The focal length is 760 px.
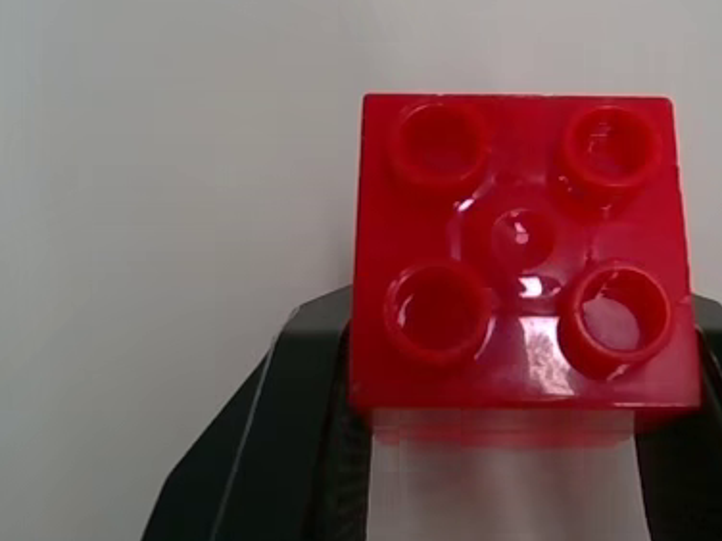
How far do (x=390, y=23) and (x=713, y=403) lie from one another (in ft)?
0.31

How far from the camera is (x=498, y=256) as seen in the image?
0.07 meters

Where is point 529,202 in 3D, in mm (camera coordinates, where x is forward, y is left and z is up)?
(72, -16, 7)

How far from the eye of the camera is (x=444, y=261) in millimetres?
68

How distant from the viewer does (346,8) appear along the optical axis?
0.14m

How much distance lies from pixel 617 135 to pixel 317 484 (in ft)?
0.14

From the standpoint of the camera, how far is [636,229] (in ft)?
0.23

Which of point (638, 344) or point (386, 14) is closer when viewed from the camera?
point (638, 344)

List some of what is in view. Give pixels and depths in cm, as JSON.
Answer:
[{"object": "red cube", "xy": [519, 258], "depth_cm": 7.0}]

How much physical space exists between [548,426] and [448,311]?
2.0 cm

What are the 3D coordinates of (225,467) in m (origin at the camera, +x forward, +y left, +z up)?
(0.063, 0.011, -0.016)

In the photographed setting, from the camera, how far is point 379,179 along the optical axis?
7.4cm

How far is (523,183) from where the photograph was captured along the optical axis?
0.07 metres

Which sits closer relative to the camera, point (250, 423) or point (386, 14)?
point (250, 423)

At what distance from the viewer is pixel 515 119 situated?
0.240ft

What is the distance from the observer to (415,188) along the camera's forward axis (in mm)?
71

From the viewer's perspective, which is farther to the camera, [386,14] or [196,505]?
[386,14]

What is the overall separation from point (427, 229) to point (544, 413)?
0.02 metres
